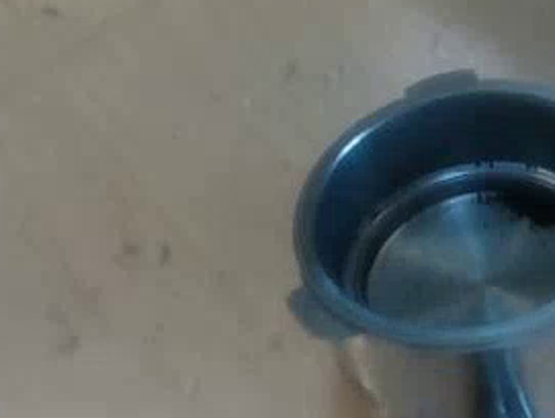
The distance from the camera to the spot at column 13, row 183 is 0.275 metres.
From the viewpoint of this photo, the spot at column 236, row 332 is 0.244 metres away.
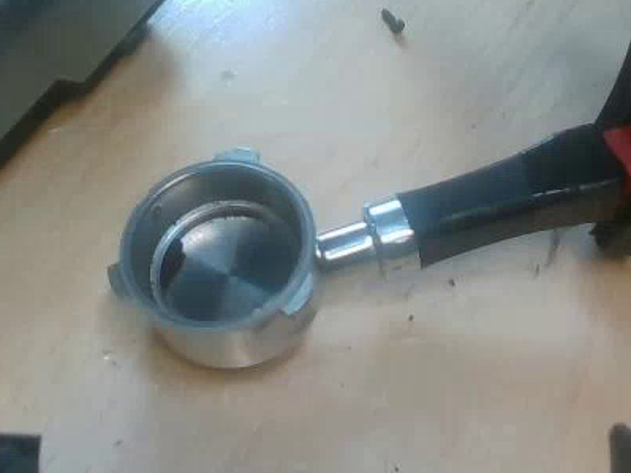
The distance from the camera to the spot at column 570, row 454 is 0.303 metres.
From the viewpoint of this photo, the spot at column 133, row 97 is 0.371 metres away.
